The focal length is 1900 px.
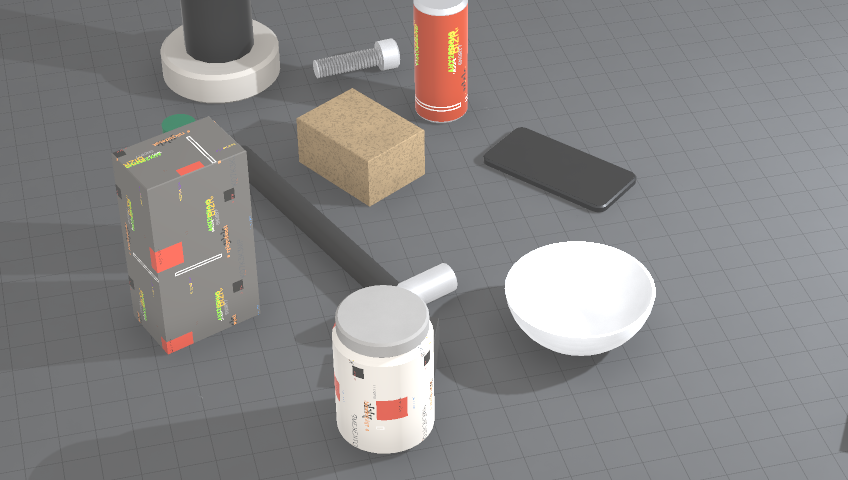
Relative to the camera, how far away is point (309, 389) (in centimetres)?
160.4

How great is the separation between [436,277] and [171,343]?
24.0 cm

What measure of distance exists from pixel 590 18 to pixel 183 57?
44.5 cm

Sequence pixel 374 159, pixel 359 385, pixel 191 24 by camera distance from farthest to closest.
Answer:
pixel 191 24 → pixel 374 159 → pixel 359 385

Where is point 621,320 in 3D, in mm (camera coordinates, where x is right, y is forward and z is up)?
(173, 1657, -70)

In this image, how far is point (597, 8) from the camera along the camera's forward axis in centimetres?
207.4

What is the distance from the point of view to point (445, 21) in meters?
1.827

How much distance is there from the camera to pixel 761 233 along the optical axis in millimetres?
1763

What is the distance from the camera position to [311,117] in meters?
1.824

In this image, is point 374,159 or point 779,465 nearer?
point 779,465

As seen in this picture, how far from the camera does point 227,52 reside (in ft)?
6.327

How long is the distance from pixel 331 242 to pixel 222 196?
0.170 m

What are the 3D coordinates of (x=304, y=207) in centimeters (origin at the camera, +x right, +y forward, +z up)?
(-11.1, 176.0, 3.0)

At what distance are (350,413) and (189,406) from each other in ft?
0.504

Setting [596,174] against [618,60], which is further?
[618,60]

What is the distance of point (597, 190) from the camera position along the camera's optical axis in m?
1.803

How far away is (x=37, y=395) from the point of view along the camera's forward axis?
1.603m
